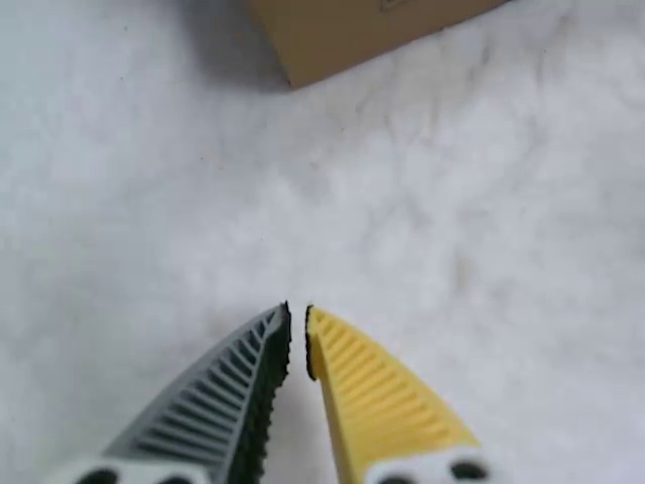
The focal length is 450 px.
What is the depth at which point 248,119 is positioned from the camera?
0.589ft

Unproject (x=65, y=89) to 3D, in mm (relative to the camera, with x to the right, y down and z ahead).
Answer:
(-115, -69, 203)

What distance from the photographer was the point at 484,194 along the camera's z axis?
153 millimetres

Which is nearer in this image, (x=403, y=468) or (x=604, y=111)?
(x=403, y=468)

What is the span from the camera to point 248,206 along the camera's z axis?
0.558ft

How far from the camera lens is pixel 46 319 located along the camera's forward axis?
175 millimetres

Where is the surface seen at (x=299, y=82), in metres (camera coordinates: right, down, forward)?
(-0.009, -0.057, 0.160)

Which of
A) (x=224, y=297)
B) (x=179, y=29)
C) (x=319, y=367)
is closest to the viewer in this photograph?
(x=319, y=367)

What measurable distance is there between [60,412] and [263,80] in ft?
0.479

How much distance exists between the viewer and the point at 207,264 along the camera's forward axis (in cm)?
16.7

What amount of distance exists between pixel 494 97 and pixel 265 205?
9.0 cm

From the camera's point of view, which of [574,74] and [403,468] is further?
[574,74]

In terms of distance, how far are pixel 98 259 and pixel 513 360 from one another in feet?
0.502

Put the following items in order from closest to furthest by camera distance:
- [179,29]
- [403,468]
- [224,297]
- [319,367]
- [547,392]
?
[403,468]
[319,367]
[547,392]
[224,297]
[179,29]

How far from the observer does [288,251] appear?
0.533 ft

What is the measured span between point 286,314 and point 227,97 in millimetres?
101

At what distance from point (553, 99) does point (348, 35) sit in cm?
7.4

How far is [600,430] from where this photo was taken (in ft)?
0.428

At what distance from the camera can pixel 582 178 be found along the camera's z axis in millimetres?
148

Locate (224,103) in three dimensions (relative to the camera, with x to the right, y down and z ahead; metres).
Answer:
(-0.040, -0.057, 0.184)

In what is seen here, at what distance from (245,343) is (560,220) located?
0.106 m

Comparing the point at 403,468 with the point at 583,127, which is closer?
the point at 403,468

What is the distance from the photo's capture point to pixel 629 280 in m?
0.139
